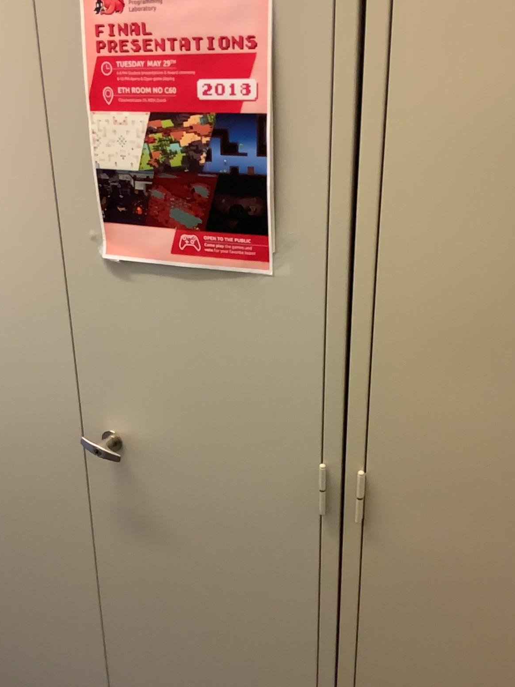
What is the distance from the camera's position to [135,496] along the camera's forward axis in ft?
4.30

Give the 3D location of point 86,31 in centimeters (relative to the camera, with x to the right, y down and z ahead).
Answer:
(-25, -46, 102)

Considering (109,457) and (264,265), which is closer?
(264,265)

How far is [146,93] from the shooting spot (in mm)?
1014

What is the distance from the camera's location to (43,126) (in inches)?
44.0

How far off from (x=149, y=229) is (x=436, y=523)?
0.63 metres

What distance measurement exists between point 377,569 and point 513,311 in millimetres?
485

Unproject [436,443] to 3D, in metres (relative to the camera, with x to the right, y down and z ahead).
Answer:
(0.26, 0.15, 1.02)

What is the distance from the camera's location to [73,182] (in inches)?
44.5

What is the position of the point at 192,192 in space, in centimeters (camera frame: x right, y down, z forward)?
(-10, -22, 104)

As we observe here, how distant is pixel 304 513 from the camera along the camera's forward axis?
3.82 ft

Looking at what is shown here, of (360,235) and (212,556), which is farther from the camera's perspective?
(212,556)

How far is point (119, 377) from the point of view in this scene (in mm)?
1230

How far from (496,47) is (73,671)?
1.49 metres

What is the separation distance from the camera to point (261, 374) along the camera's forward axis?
3.63ft

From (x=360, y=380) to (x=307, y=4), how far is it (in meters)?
0.52

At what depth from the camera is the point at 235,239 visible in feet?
3.41

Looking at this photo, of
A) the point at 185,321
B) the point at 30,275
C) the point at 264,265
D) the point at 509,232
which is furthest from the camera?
the point at 30,275

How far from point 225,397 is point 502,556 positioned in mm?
486

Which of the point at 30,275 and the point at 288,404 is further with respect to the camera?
the point at 30,275

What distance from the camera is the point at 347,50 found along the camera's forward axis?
2.92 ft

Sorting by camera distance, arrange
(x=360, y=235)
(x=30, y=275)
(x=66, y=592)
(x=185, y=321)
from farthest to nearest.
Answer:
(x=66, y=592)
(x=30, y=275)
(x=185, y=321)
(x=360, y=235)

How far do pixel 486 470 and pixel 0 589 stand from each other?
113 cm
